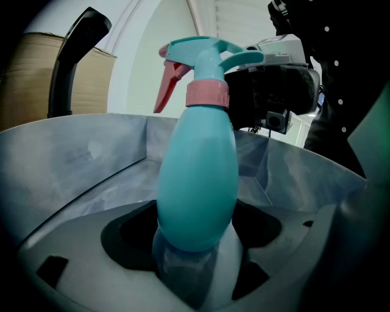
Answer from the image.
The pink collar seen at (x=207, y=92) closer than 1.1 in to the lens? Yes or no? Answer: No
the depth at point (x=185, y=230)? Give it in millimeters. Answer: About 75 mm
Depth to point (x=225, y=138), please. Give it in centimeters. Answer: About 7.3 cm
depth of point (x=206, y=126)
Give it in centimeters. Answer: About 6.9 cm
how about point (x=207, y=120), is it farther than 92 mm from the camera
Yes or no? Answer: No
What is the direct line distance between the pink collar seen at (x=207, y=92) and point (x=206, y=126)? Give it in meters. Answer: About 0.030 m
